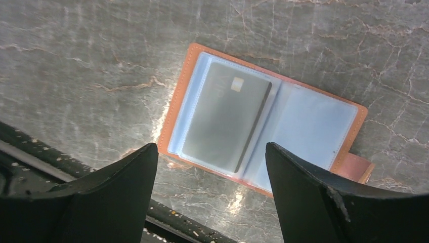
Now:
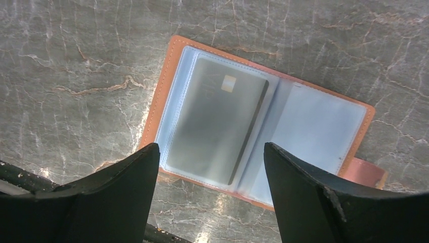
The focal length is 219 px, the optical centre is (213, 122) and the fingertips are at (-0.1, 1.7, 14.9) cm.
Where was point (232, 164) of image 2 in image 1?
[239, 154]
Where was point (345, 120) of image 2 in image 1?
[338, 118]
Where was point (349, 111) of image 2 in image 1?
[343, 110]
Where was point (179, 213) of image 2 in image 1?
[191, 197]
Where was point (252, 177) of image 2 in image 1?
[256, 167]
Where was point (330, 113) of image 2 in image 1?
[325, 112]
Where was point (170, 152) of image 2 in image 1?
[186, 141]
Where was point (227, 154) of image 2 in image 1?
[235, 145]
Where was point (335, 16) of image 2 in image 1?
[332, 27]
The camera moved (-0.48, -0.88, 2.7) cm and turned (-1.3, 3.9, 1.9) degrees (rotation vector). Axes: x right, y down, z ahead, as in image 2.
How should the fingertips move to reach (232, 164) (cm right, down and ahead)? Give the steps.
Same point in image 1: (239, 154)
Lens distortion: small
Without the rotation = (239, 154) rotated by (1.3, -3.9, -1.9) degrees = (225, 148)
Shift in y = 148 - 164 = -16 px
Pixels from centre = 148 - 122 = 26 px
Depth = (focal length * move down - pixels from centre * move ahead) / shift = (219 * (-0.88) - 26 * 2.7) / (-16) = (-192.72 - 70.2) / (-16) = -262.92 / (-16) = 16.4 cm
Right of the camera = (x - centre x) * depth / focal length = (232 - 213) * 16.4 / 219 = 1.4 cm
Down from the camera = (y - centre y) * depth / focal length = (164 - 122) * 16.4 / 219 = 3.1 cm
From the fingertips = (right, down, depth) - fingertips = (1.4, 3.1, 16.4) - (-0.1, 1.7, 14.9) = (1.5, 1.4, 1.5) cm
Would the fingertips close on that exact spot? no
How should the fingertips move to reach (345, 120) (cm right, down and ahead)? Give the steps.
Same point in image 1: (338, 118)
Lens distortion: small
Without the rotation = (338, 118) rotated by (1.3, -3.9, -1.9) degrees = (319, 109)
Shift in x = 319 - 345 = -26 px
Pixels from centre = 319 - 213 = 106 px
Depth = (focal length * move right - pixels from centre * move ahead) / shift = (219 * (-0.48) - 106 * 2.7) / (-26) = (-105.12 - 286.2) / (-26) = -391.32 / (-26) = 15.1 cm
Right of the camera = (x - centre x) * depth / focal length = (345 - 213) * 15.1 / 219 = 9.1 cm
Down from the camera = (y - centre y) * depth / focal length = (120 - 122) * 15.1 / 219 = -0.1 cm
From the fingertips = (right, down, depth) - fingertips = (9.1, -0.1, 15.1) - (-0.1, 1.7, 14.9) = (9.2, -1.8, 0.2) cm
Would the fingertips close on that exact spot? no
